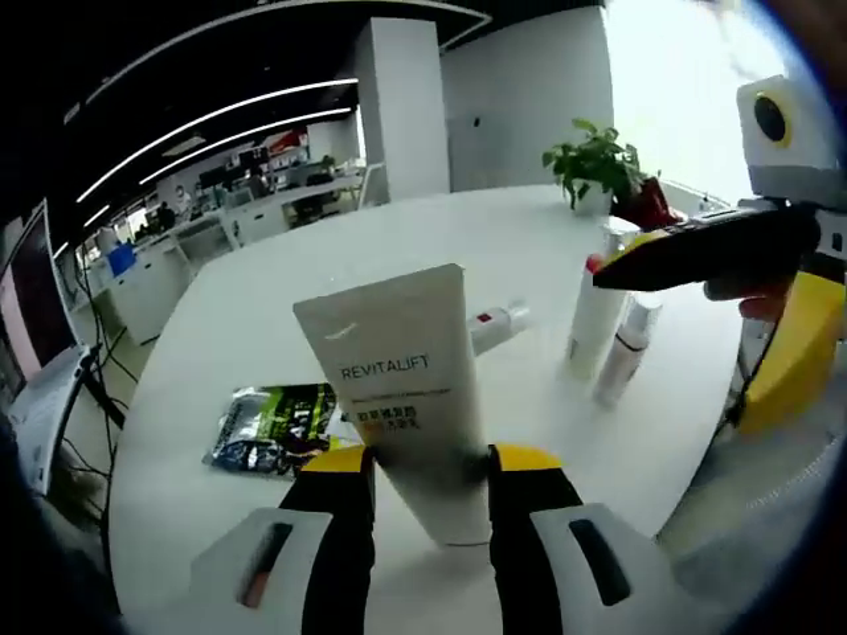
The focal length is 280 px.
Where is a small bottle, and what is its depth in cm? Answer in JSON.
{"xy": [622, 360], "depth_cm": 19.4}
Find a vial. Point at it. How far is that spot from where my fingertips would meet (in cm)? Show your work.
Where the fingertips would meet: at (423, 424), depth ≈ 12.4 cm
Vial: at (494, 323), depth ≈ 32.4 cm
Forward = object depth - fingertip depth = 32.4 - 12.4 = 20.0 cm
Right of the fingertips ≈ 8.0 cm
Down from the fingertips ≈ -4.3 cm
Total distance = √(forward² + right² + down²) = √(20.0² + 8.0² + (-4.3)²) = 22.0 cm
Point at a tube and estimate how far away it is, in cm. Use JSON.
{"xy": [404, 384], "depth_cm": 8.3}
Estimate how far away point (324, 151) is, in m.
4.322
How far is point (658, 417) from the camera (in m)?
0.204
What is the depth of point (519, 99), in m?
2.143
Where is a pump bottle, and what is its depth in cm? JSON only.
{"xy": [592, 307], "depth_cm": 22.4}
